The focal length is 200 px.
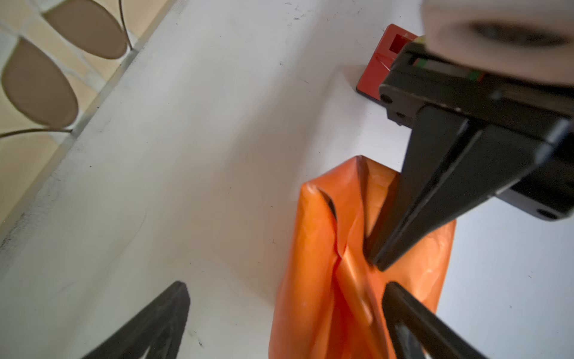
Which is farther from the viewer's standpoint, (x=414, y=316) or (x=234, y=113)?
(x=234, y=113)

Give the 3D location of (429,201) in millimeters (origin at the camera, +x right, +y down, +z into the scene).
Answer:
(67, 10, 93)

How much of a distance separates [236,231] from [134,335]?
0.193 meters

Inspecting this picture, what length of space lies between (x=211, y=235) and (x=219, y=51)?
0.277 metres

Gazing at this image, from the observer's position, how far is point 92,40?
0.976 feet

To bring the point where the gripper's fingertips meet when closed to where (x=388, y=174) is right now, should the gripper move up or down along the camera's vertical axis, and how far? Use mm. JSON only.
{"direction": "up", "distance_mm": 54}

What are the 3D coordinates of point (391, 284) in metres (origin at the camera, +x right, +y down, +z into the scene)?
(0.047, 0.044, 0.089)

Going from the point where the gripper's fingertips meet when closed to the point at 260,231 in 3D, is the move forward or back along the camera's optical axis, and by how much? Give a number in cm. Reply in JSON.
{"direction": "forward", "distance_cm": 16.1}

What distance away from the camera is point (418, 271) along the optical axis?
118mm

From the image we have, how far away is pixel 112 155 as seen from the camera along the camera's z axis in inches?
11.02

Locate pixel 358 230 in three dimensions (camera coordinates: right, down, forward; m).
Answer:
(0.039, 0.026, 0.109)

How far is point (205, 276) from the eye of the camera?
0.788 ft

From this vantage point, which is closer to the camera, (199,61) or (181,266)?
(181,266)

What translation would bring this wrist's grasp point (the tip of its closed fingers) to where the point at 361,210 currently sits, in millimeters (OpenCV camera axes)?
(44, -34, 20)

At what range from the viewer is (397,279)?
0.116m

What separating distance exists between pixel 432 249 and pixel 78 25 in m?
0.474

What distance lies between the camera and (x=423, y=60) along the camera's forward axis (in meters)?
0.102

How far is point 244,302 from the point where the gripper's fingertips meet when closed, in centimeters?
16.9

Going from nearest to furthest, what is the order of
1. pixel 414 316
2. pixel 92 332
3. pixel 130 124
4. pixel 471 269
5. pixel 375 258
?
1. pixel 414 316
2. pixel 375 258
3. pixel 92 332
4. pixel 471 269
5. pixel 130 124

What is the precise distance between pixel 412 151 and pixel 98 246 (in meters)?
0.343

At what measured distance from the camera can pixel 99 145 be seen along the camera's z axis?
0.284m

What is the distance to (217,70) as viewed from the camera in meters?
0.321

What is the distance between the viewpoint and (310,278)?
0.270ft

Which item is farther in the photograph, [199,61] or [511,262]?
[199,61]

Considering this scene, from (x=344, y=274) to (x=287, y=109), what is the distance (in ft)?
0.832

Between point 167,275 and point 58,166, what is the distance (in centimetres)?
21.6

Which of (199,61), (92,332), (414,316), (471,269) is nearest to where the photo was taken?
(414,316)
